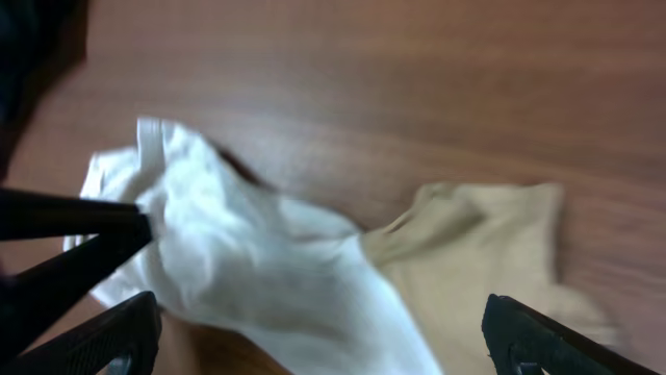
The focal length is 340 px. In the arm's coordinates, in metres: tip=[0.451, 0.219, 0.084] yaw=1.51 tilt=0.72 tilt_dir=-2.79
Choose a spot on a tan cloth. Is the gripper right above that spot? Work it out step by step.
Tan cloth: pixel (465, 249)
Going straight down, the gripper lands at: (389, 287)
Gap right in the picture ≈ 0.041 m
Gap up in the picture ≈ 0.021 m
Picture right, in the arm's axes = (cos(yaw), sin(yaw)) = (cos(1.51), sin(1.51)) = (0.061, 0.998)
Picture up, in the arm's axes = (-sin(yaw), cos(yaw)) = (-0.998, 0.061)
Move = gap right × picture right + gap up × picture up = 0.041 × (0.061, 0.998) + 0.021 × (-0.998, 0.061) = (-0.018, 0.042) m
Goal = tip + move = (0.451, 0.219) + (-0.018, 0.042) = (0.433, 0.261) m
Distance to move = √((-0.018)² + 0.042²) = 0.046 m
Lined up (within 0.02 m)? 0.046 ≥ 0.02, so no
